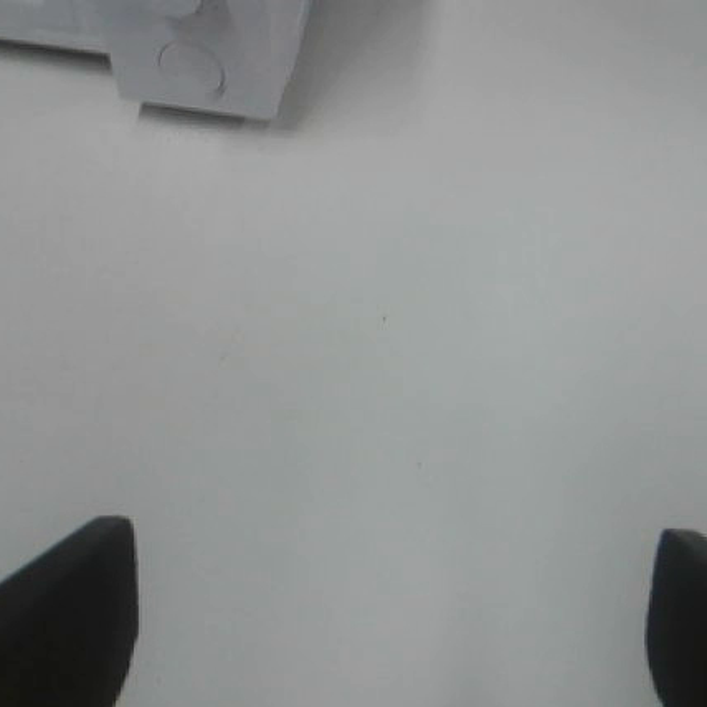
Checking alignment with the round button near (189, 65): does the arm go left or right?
left
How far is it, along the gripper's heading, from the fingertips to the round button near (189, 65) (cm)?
38.2
